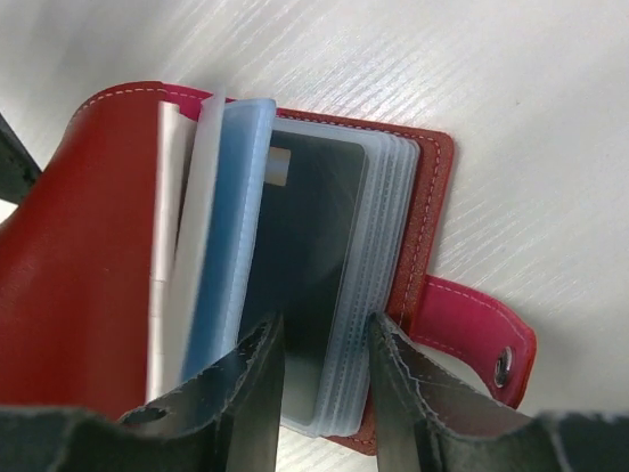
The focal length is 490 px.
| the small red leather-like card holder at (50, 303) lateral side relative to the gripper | Left |
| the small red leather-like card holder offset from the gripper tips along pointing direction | 0.8 centimetres |
